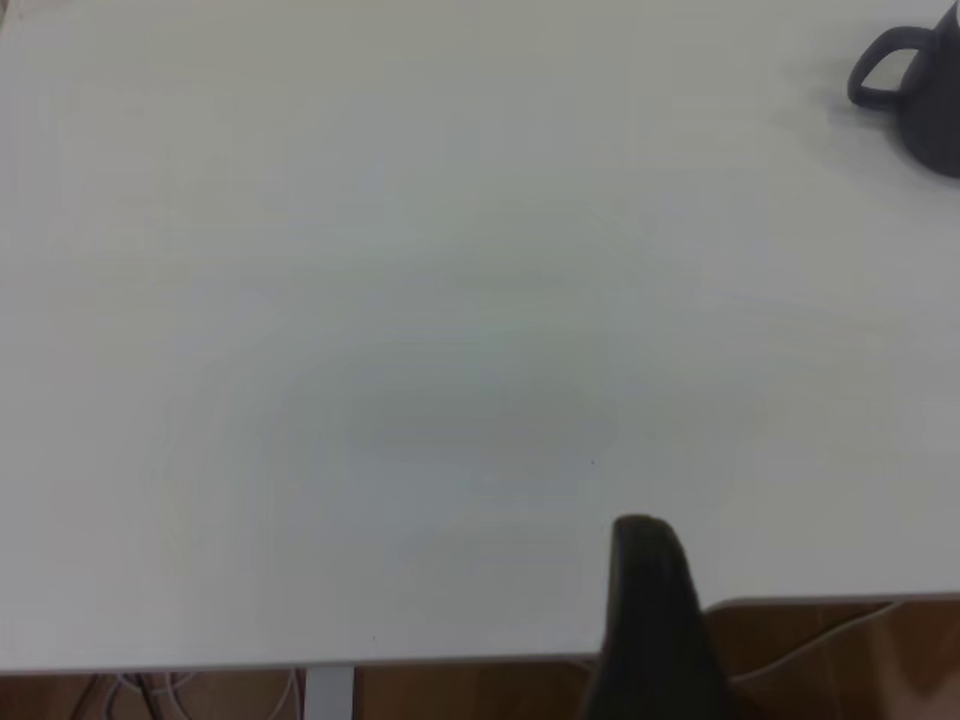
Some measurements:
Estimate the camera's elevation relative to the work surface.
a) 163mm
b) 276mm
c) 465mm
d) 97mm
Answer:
c)
